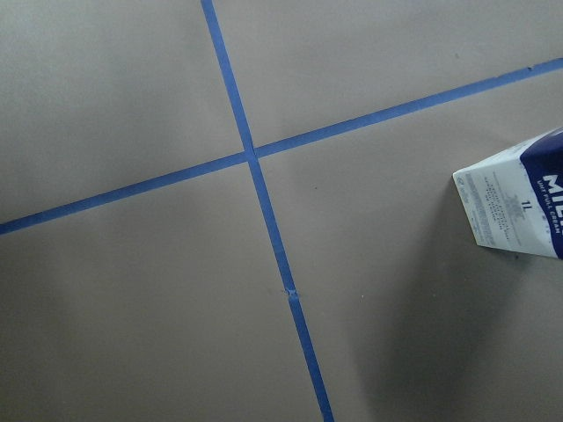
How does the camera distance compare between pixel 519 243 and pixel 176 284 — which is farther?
pixel 176 284

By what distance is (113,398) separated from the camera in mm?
383

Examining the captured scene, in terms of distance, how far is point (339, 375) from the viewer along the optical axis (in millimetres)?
379

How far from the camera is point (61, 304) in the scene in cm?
38.4

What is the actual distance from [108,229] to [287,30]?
248 millimetres

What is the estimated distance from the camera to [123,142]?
0.381m

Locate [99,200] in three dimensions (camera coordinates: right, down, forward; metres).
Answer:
(-0.170, -0.013, 0.382)

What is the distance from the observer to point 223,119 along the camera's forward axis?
0.379 metres

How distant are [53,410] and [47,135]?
0.259m

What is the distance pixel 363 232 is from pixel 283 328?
11.6 centimetres

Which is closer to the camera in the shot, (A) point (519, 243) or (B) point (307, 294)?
(A) point (519, 243)

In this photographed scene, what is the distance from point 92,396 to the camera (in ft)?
1.259

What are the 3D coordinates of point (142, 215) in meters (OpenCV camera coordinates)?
(-0.130, 0.002, 0.382)

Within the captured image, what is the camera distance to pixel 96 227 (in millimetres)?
383

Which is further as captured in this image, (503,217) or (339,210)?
(339,210)

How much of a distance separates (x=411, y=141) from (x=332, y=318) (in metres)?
0.178

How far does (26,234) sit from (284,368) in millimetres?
273

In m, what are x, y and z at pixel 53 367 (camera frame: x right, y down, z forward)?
(-0.216, 0.146, 0.385)

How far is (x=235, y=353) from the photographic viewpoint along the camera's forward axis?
0.381 metres

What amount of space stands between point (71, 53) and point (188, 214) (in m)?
0.187

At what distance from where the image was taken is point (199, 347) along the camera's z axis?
381 mm
